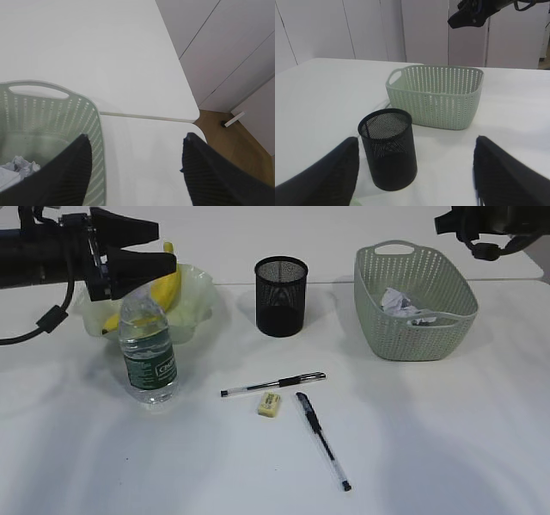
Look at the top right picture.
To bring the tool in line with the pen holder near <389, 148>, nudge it left.
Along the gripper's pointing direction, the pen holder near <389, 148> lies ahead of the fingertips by 6 in.
